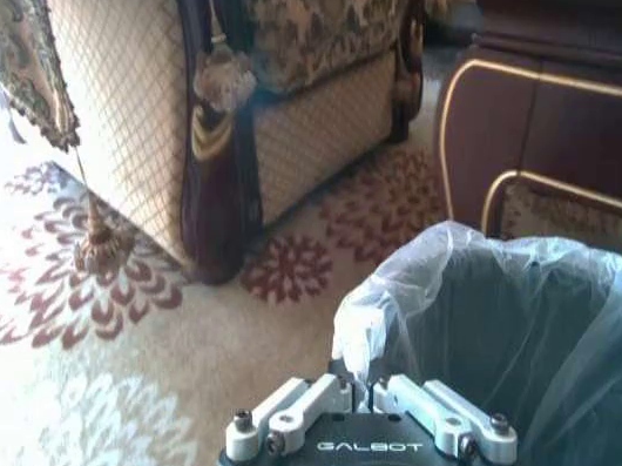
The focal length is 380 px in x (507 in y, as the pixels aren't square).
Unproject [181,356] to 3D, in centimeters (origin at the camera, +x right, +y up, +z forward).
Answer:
(-23.6, -16.9, 71.3)

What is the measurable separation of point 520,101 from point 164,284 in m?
0.739

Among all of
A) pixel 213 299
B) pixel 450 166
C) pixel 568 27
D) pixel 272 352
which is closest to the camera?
pixel 568 27

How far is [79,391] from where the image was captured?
0.676 m

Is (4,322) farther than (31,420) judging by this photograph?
Yes

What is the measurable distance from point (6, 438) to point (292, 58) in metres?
0.684

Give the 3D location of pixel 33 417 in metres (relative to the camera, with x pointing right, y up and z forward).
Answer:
(-0.449, -0.225, 0.646)

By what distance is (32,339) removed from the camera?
2.510 feet

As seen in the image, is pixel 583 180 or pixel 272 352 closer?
pixel 583 180

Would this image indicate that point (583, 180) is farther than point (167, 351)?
No

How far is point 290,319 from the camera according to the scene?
30.28 inches

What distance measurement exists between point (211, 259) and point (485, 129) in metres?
0.549

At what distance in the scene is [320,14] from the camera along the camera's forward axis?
0.793 meters

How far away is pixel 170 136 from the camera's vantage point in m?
0.714

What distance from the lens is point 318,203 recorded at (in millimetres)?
1069

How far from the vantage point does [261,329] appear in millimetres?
752

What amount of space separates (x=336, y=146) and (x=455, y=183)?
45.0 cm

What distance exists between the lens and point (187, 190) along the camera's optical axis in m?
0.748

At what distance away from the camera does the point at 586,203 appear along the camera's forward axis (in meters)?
0.482

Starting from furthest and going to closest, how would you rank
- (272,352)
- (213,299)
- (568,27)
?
(213,299)
(272,352)
(568,27)

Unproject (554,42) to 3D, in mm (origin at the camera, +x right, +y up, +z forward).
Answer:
(302, 177, 455)

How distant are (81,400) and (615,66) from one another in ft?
2.801

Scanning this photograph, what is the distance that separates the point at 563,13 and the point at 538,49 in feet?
0.140
